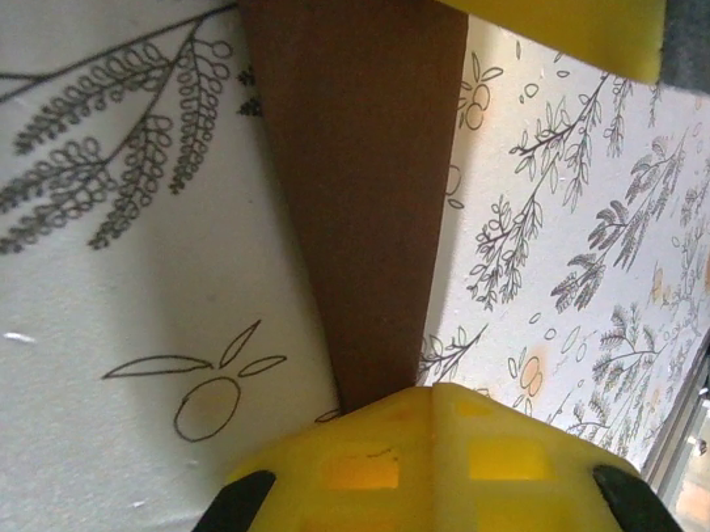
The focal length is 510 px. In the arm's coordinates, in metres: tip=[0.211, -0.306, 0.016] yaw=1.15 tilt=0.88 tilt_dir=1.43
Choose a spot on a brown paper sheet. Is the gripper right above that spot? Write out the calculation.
Brown paper sheet: at (356, 54)
Spot straight below the gripper: (418, 404)
Error right in the image ≈ -0.014 m
Error up in the image ≈ 0.061 m
Image right, in the arm's axes = (cos(yaw), sin(yaw)) = (cos(1.15), sin(1.15)) = (0.408, 0.913)
Image up, in the arm's axes = (-sin(yaw), cos(yaw)) = (-0.913, 0.408)
Move = error right × image right + error up × image up = -0.014 × (0.408, 0.913) + 0.061 × (-0.913, 0.408) = (-0.061, 0.012) m
Goal = tip + move = (0.211, -0.306) + (-0.061, 0.012) = (0.150, -0.294) m
Distance to move = √((-0.061)² + 0.012²) = 0.062 m
Lined up (within 0.02 m)? 0.062 ≥ 0.02, so no
